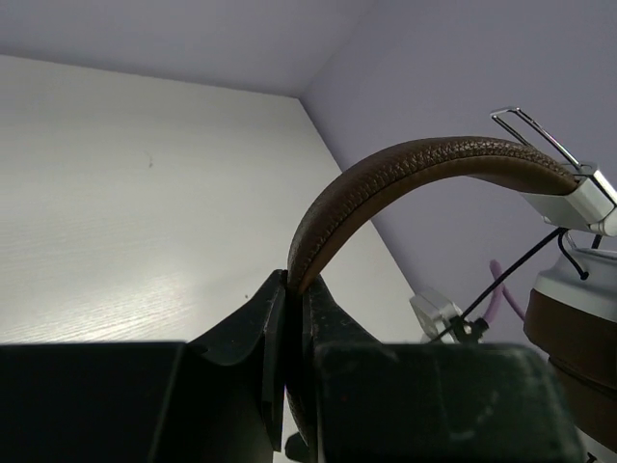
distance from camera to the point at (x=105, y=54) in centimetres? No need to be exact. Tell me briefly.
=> Around 59 centimeters.
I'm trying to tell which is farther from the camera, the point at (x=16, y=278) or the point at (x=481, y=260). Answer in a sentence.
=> The point at (x=481, y=260), it's more distant.
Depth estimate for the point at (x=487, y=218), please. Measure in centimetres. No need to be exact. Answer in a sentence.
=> That's 71 centimeters.
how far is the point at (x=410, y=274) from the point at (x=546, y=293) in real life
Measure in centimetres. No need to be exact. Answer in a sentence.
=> The distance is about 68 centimeters.
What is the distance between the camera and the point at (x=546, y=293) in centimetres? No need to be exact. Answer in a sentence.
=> I'd estimate 17 centimeters.
